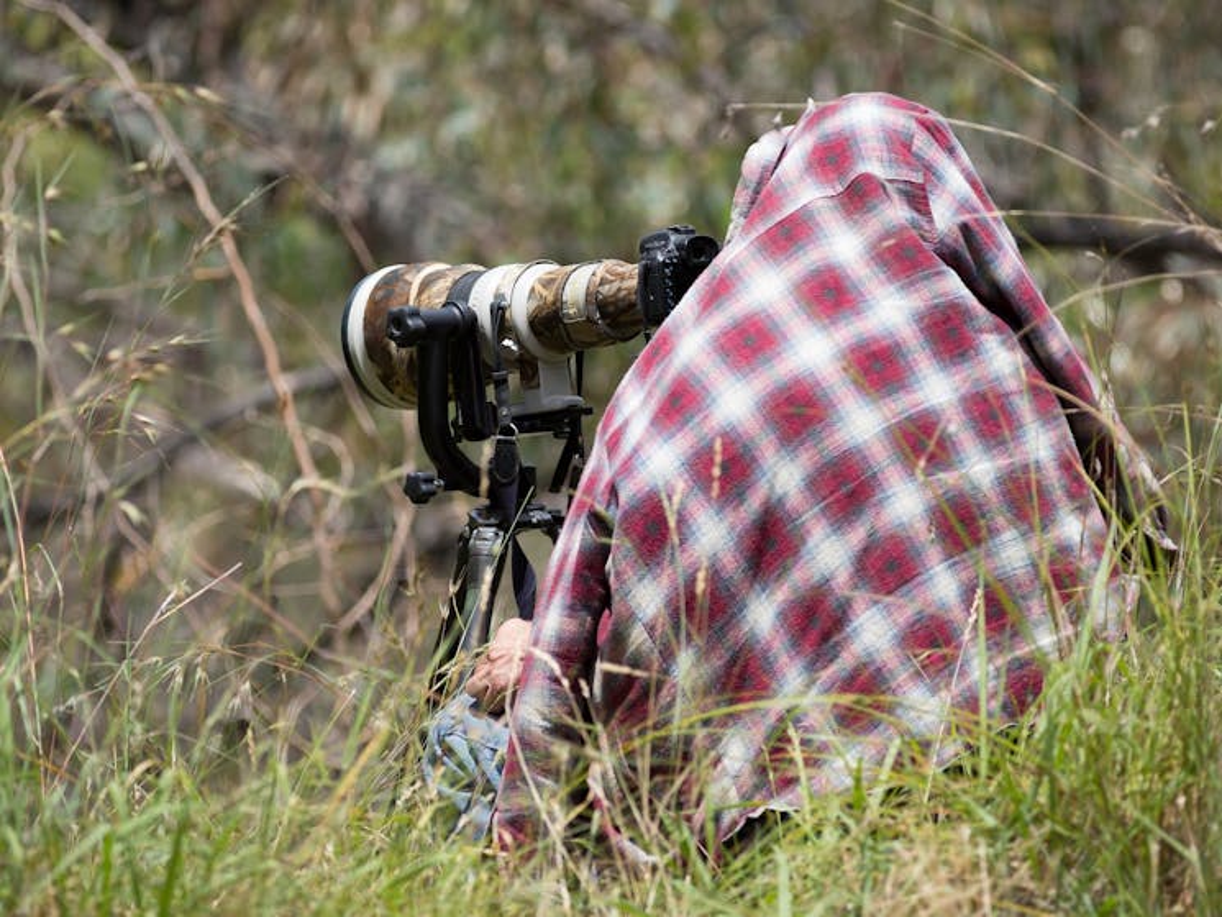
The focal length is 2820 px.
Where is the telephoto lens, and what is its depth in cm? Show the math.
Pixel: (501, 312)
Edge pixels: (340, 335), (635, 299)
Size in pixels = √((635 − 340)² + (335 − 299)²) = 297 px
Actual size ≈ 34.0 cm
Depth = focal length × actual size ÷ size in pixels = 2820 × 34.0 ÷ 297 = 322.8 cm
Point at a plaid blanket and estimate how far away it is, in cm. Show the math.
Pixel: (825, 502)
Edge pixels: (629, 830), (989, 200)
Size in pixels = √((989 − 629)² + (830 − 200)²) = 726 px
Actual size ≈ 71.1 cm
Depth = focal length × actual size ÷ size in pixels = 2820 × 71.1 ÷ 726 = 276.2 cm
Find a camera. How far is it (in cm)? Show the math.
Pixel: (504, 343)
Edge pixels: (366, 392), (717, 251)
Size in pixels = √((717 − 366)² + (392 − 251)²) = 378 px
Actual size ≈ 43.2 cm
Depth = focal length × actual size ÷ size in pixels = 2820 × 43.2 ÷ 378 = 322.3 cm
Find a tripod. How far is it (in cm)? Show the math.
Pixel: (486, 478)
Edge pixels: (460, 281), (466, 675)
Size in pixels = √((466 − 460)² + (675 − 281)²) = 394 px
Actual size ≈ 44.9 cm
Depth = focal length × actual size ÷ size in pixels = 2820 × 44.9 ÷ 394 = 321.4 cm
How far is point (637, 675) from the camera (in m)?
2.707
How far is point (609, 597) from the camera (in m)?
2.773
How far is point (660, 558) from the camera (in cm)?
272.6
